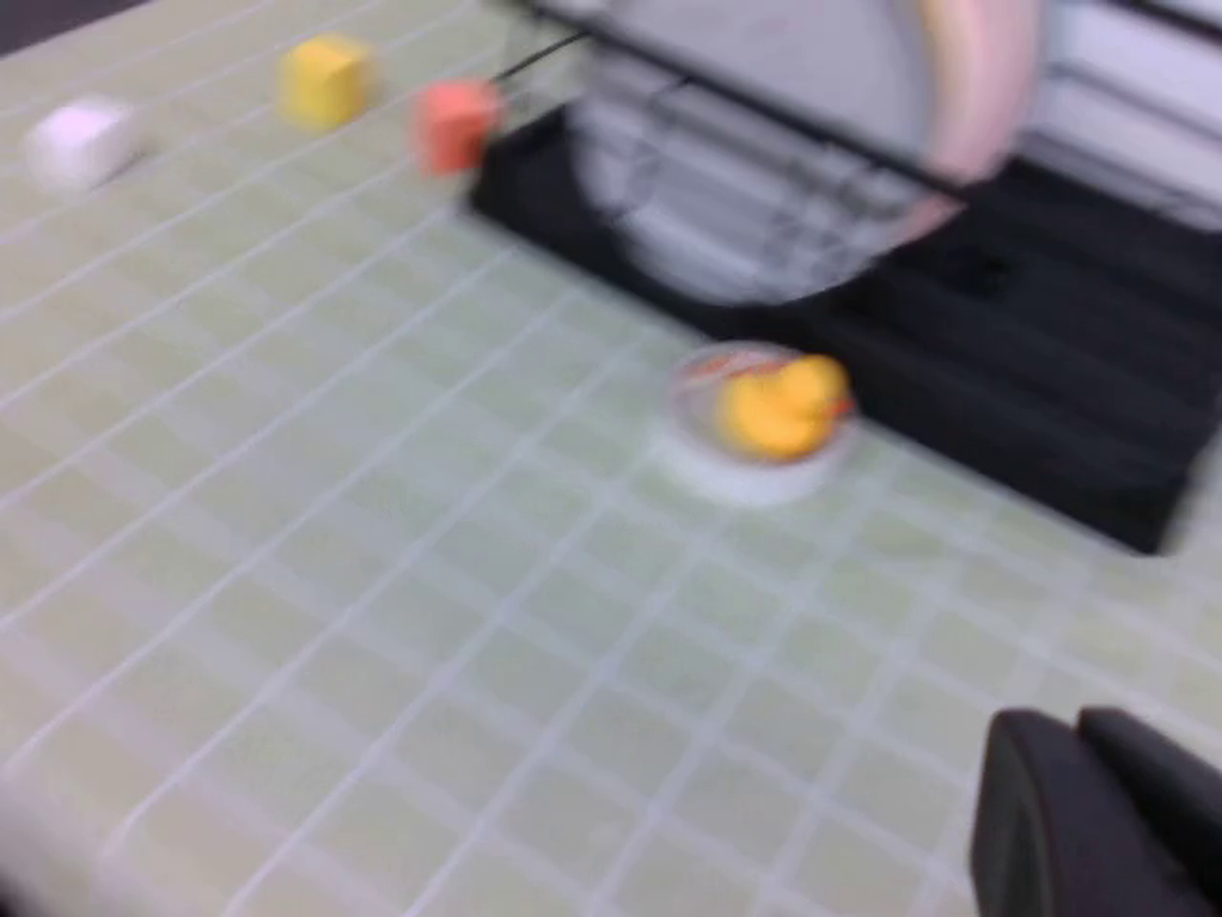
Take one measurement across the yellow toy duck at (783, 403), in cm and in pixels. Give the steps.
True size ≈ 4.4 cm
Opposite edges: (774, 369), (798, 457)
Size in the image = √((798 − 774)² + (457 − 369)²) = 91 px
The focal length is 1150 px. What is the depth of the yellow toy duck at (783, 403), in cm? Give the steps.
Distance from the camera = focal length × true size / size in the image = 1150 × 4.4 / 91 = 55.6 cm
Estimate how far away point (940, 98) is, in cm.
53.6
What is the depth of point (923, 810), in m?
0.438
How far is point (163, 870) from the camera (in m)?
0.383
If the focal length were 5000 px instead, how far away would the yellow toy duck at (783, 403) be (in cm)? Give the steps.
Distance from the camera = focal length × true size / size in the image = 5000 × 4.4 / 91 = 241.8 cm
